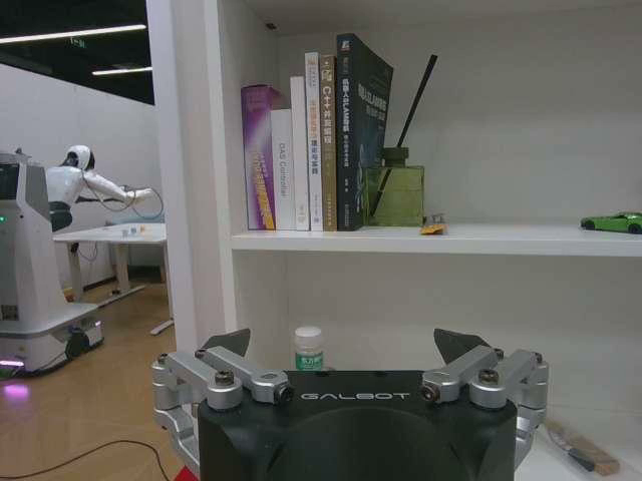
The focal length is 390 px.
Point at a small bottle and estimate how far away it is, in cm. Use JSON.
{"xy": [308, 338], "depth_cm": 55.8}
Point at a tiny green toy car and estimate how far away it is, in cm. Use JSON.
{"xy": [625, 220], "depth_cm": 47.9}
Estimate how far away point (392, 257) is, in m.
0.73
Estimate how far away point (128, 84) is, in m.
5.46
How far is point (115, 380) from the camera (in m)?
2.32
